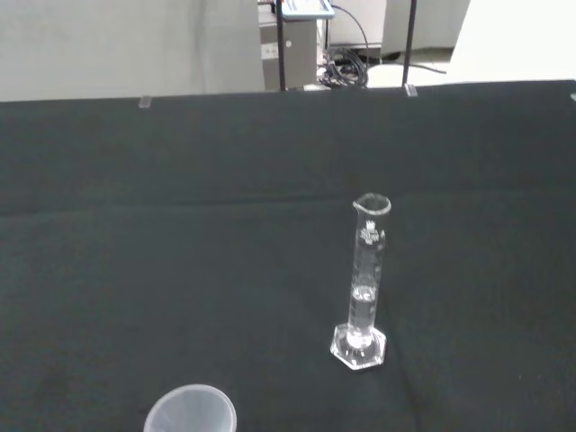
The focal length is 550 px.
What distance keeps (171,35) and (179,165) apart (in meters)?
1.166

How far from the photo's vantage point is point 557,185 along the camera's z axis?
0.814 m

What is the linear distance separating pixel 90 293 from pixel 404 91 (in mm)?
688

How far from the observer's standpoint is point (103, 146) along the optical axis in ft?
2.986

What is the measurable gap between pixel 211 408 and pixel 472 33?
1458mm

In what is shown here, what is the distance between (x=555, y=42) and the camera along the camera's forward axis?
4.569 feet

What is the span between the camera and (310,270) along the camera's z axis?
681 mm

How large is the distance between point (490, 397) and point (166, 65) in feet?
5.514

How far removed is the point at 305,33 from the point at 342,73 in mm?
498

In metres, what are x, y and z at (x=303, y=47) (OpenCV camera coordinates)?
(0.056, -0.712, 2.309)

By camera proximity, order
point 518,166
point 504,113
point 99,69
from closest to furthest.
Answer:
point 518,166
point 504,113
point 99,69

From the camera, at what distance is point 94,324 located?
0.620 metres

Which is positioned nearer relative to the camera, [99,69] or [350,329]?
[350,329]

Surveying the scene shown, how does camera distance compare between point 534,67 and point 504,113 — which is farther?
point 534,67

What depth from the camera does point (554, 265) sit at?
0.684m

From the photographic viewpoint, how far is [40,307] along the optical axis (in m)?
0.641

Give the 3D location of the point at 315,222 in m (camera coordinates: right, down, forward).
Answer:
(0.034, 0.008, 0.753)

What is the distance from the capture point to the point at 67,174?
2.787ft

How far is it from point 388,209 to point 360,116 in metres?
0.548

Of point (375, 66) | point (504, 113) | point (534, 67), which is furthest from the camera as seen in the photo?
point (375, 66)

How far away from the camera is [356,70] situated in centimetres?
273.5

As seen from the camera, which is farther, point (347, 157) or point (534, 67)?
point (534, 67)

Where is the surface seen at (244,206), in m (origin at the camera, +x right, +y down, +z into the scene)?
(-0.066, -0.015, 0.782)
